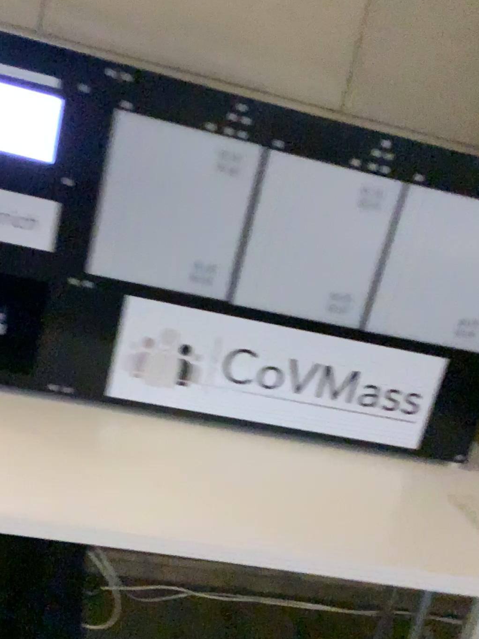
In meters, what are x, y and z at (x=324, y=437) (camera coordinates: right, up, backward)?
(0.15, -0.20, -1.27)

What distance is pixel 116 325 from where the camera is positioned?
1.15 metres

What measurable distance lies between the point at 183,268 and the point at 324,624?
4.03 feet

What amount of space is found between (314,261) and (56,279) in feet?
1.30

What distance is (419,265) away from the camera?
1198 millimetres

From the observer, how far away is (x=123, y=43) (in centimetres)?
181

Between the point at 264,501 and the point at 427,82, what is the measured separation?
1.35 m

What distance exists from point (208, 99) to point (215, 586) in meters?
1.34

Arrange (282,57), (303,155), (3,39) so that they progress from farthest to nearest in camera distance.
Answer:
(282,57)
(303,155)
(3,39)

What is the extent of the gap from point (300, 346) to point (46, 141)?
0.49m

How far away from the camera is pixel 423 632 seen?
6.06 ft

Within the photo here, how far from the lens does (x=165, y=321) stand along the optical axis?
3.79 feet

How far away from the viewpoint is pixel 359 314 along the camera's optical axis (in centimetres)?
120

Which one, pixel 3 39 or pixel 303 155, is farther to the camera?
pixel 303 155

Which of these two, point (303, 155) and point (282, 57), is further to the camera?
point (282, 57)

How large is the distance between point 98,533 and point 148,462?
0.18m

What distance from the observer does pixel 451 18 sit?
6.27ft

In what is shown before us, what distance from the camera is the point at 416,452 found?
52.1 inches

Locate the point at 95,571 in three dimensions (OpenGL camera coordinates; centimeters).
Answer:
(-36, -64, -187)

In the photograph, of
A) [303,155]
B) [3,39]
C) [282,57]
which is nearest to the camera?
[3,39]

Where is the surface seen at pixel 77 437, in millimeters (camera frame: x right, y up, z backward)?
(-231, -169, -1062)

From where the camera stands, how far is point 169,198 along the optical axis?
3.65 feet
